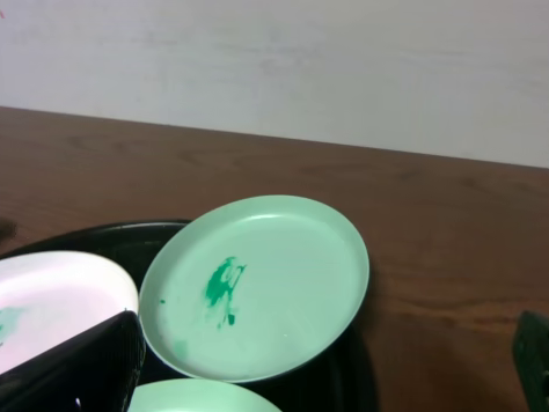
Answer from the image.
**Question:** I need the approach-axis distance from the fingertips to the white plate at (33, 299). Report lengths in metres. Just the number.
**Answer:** 0.178

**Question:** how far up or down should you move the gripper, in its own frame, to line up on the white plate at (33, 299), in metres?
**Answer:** 0.129 down

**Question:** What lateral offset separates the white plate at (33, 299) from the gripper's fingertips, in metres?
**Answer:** 0.244 left

